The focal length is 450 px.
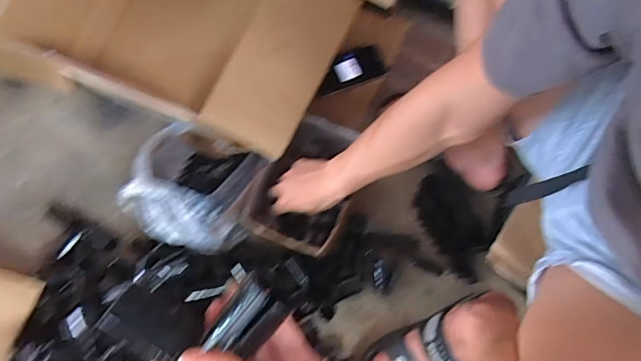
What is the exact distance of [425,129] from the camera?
1.622 feet

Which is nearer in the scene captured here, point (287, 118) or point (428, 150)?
point (428, 150)

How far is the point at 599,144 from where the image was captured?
514mm

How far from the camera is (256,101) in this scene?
0.667 m

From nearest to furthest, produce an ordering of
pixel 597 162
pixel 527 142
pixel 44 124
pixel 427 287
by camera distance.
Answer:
pixel 597 162 → pixel 527 142 → pixel 427 287 → pixel 44 124

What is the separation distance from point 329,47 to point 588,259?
45.5 centimetres

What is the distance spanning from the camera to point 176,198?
675 mm

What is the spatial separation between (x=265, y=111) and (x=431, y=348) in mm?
425

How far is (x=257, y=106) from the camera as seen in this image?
2.195ft

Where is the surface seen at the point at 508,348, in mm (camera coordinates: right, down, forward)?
(205, 184, 491)

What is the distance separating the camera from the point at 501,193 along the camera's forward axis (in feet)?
2.550

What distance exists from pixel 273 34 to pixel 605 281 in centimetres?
53.4

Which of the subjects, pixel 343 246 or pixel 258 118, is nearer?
pixel 258 118

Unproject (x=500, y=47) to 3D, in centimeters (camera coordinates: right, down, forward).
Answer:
(15.3, -11.3, 38.2)

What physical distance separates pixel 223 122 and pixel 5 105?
52.8cm

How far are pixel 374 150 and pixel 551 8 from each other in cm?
26.4

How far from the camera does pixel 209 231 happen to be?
2.224 ft

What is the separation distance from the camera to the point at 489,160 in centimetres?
70.7

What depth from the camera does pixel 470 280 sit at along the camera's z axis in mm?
726

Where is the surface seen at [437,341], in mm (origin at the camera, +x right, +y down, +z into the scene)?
(169, 233, 650)

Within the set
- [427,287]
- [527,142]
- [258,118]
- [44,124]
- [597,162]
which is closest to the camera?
[597,162]

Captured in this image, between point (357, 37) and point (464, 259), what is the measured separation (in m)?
0.458

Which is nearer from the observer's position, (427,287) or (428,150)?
(428,150)
